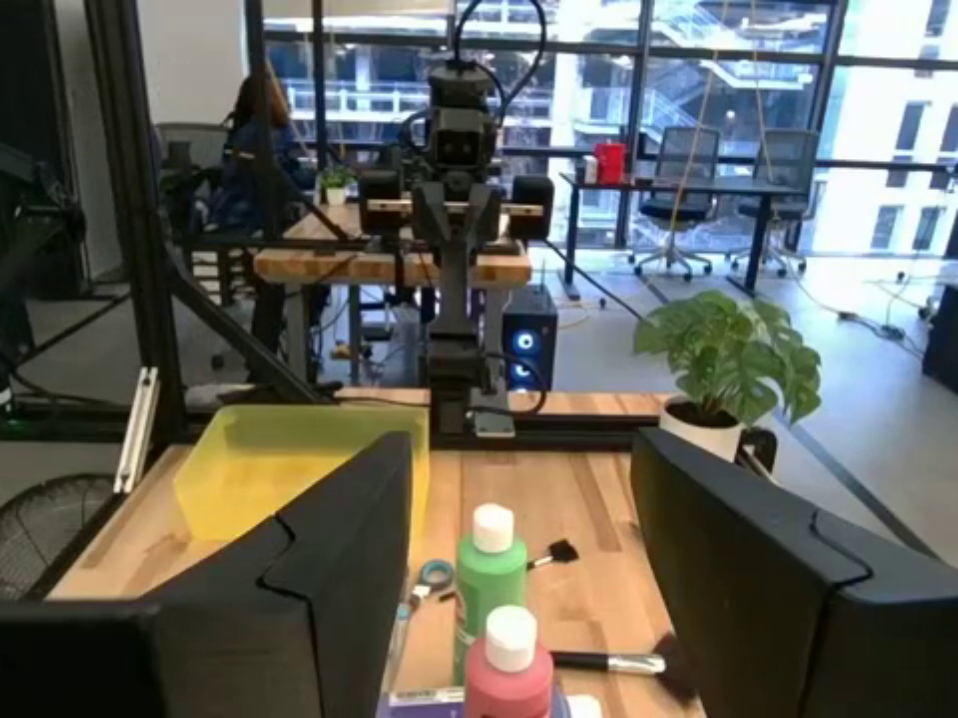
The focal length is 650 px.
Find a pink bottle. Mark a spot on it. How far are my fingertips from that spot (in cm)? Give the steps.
Where the fingertips would meet: pixel (536, 467), depth ~ 10.9 cm
Pink bottle: pixel (507, 659), depth ~ 34.4 cm
Ahead = object depth - fingertip depth = 34.4 - 10.9 = 23.5 cm
Right of the fingertips ~ 0.8 cm
Down from the fingertips ~ 14.2 cm
Total distance = sqrt(ahead**2 + right**2 + down**2) = sqrt(23.5**2 + 0.8**2 + 14.2**2) = 27.5 cm
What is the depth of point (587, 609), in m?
0.59
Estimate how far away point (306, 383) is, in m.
0.82
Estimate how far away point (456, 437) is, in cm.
85.0
